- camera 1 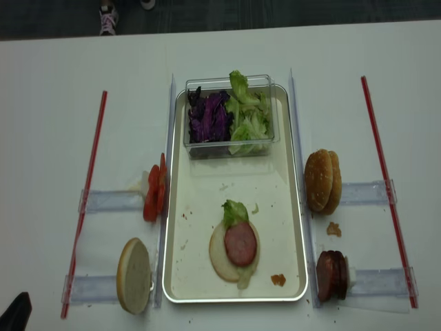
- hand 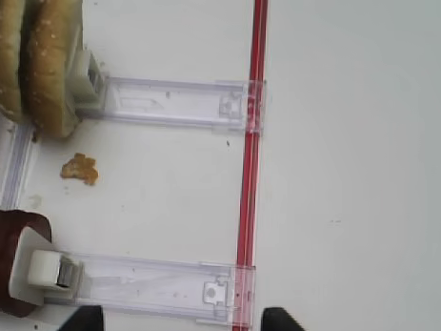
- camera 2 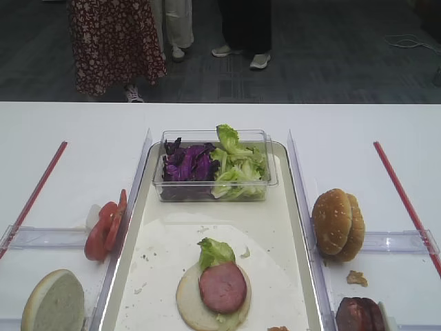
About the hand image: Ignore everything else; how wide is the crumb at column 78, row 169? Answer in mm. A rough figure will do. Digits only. 24
